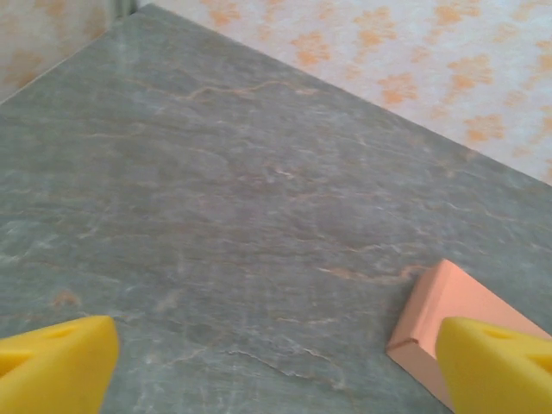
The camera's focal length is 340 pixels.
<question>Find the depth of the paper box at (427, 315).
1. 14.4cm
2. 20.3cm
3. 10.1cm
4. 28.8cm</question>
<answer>4.</answer>
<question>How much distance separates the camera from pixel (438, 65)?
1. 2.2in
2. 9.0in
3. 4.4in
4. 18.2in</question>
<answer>4.</answer>
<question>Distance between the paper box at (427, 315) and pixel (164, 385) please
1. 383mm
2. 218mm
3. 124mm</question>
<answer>2.</answer>
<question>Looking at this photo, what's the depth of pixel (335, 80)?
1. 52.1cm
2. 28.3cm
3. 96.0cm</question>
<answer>1.</answer>
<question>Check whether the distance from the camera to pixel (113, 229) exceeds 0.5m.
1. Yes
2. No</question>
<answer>2.</answer>
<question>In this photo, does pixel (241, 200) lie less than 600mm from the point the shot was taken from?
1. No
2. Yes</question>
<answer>2.</answer>
